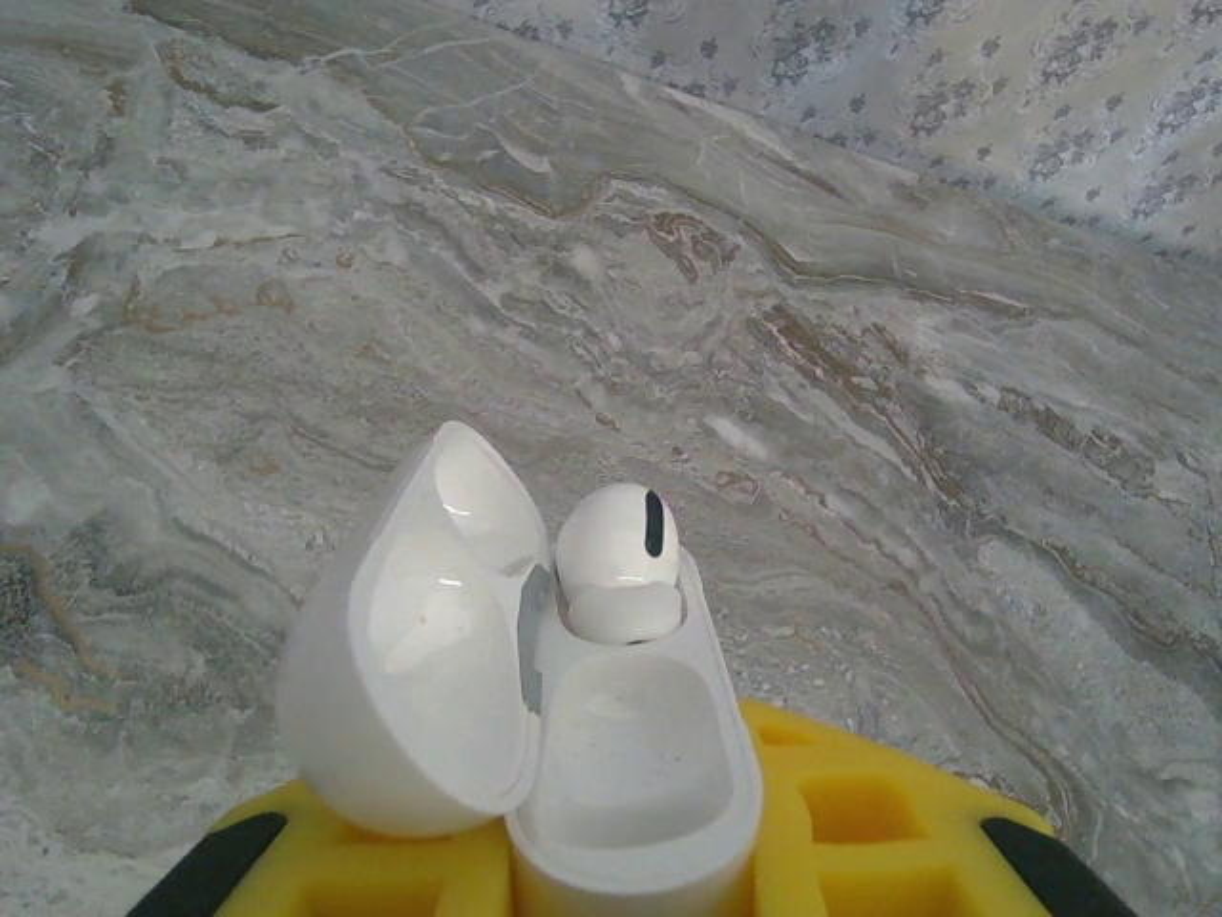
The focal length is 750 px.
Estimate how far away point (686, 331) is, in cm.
36.0
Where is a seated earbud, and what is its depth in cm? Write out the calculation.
Pixel: (617, 545)
Opposite edges: (556, 566), (678, 562)
Span in the image = √((678 − 556)² + (566 − 562)²) = 122 px
Physical span ≈ 1.3 cm
Distance = focal length × physical span ÷ span in the image = 750 × 1.3 ÷ 122 = 8.0 cm
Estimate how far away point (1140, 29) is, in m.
0.47
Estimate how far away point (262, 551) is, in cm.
23.9
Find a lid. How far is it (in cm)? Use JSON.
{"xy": [409, 725], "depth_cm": 5.5}
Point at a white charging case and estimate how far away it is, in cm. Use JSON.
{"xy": [443, 707], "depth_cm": 5.8}
